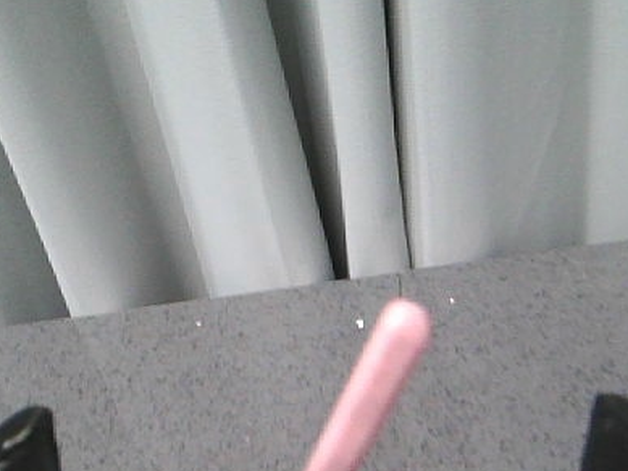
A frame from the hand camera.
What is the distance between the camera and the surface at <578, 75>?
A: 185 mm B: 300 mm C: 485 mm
C
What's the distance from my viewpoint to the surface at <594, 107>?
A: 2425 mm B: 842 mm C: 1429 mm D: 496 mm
D
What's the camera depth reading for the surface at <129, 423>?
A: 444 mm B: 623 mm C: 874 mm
A
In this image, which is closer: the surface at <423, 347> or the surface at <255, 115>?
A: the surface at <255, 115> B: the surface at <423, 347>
B
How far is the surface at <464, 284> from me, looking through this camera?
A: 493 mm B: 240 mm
A
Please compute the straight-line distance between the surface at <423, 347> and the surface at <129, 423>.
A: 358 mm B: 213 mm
A
